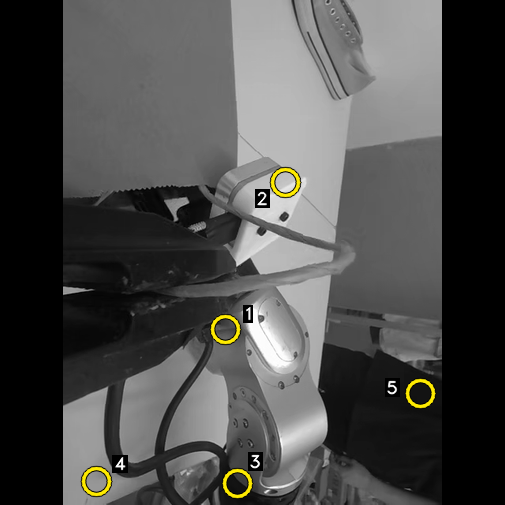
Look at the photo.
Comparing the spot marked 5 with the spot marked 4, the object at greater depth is the spot marked 5.
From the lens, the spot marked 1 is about 20.6 cm away.
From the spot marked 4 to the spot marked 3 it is 11.3 cm.
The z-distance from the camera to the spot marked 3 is 21.6 cm.
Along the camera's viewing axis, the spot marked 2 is 14.7 cm out.
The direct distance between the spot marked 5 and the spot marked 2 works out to 96.5 cm.
